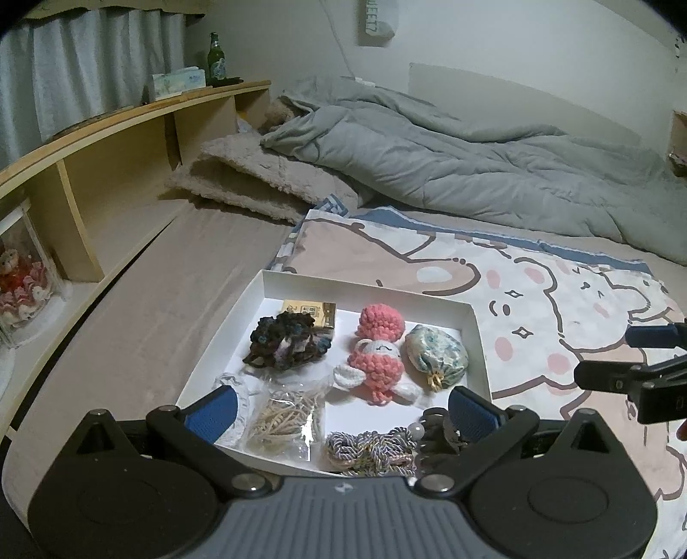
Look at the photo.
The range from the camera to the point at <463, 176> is 74.9 cm.
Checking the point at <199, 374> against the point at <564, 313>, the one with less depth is the point at <199, 374>.
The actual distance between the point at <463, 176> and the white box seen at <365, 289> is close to 52.7 cm.
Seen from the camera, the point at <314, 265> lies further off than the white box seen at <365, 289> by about 9.0 cm.
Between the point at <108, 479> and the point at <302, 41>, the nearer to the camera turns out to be the point at <108, 479>.
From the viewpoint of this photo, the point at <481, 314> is 47.8 cm away.
